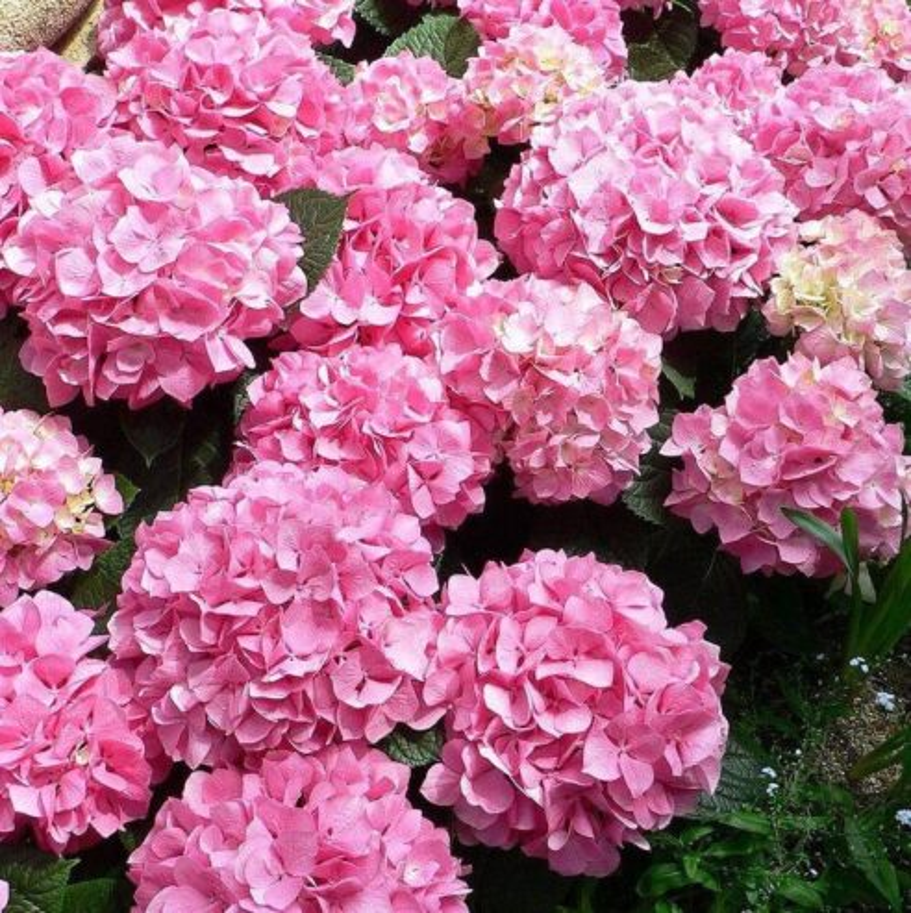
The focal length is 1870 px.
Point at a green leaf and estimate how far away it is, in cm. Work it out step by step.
Pixel: (317, 228)
Edge pixels: (313, 189), (315, 286)
Size in pixels = √((315 - 313)² + (286 - 189)²) = 97 px
True size ≈ 6.0 cm
Distance from the camera = focal length · true size / size in pixels = 1870 · 6.0 / 97 = 115.7 cm
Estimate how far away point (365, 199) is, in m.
1.17
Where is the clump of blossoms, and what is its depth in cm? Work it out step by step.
Pixel: (278, 617)
Edge pixels: (123, 662), (430, 565)
Size in pixels = √((430 - 123)² + (662 - 565)²) = 322 px
True size ≈ 16.8 cm
Distance from the camera = focal length · true size / size in pixels = 1870 · 16.8 / 322 = 97.6 cm
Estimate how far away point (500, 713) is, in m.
0.96
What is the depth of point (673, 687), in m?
0.96
